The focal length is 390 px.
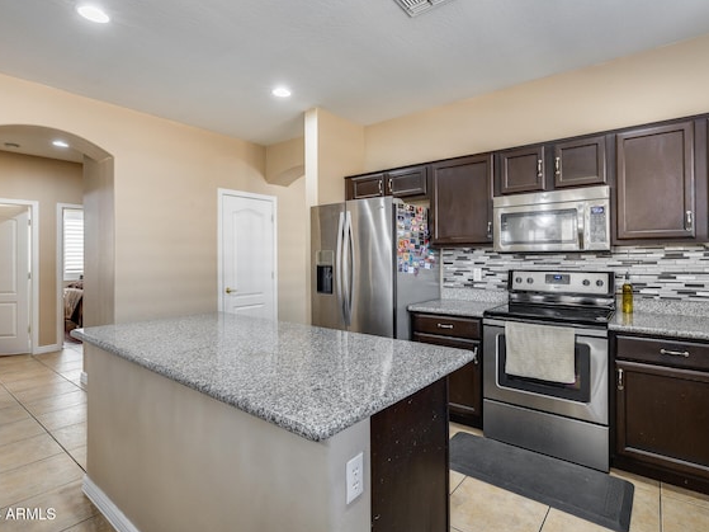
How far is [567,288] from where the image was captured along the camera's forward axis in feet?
9.04

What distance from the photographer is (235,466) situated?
1.23 m

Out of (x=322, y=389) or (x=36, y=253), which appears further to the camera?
(x=36, y=253)

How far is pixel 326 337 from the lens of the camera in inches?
73.9

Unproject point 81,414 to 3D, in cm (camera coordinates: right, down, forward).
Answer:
(-229, 125, 335)

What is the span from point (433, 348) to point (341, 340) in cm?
43

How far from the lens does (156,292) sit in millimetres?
3836

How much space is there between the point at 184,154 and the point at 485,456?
3.87 metres

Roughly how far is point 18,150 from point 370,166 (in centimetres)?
442

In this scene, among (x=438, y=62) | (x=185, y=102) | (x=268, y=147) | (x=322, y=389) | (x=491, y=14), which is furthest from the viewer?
(x=268, y=147)

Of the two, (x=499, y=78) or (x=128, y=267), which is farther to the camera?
(x=128, y=267)

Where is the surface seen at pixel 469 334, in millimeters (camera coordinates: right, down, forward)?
(855, 506, 2801)

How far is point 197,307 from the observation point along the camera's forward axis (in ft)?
13.7

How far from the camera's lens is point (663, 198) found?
227cm

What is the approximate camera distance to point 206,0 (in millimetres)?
2110

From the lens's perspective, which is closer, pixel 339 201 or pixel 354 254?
pixel 354 254

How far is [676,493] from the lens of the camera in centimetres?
201

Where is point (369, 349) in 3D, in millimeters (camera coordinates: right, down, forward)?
(66, 349, 1599)

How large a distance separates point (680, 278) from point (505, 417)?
1469 mm

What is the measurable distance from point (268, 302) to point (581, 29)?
4054 mm

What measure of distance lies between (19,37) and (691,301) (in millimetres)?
4552

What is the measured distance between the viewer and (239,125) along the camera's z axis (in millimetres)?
4045

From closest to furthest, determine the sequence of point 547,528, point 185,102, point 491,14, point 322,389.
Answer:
1. point 322,389
2. point 547,528
3. point 491,14
4. point 185,102
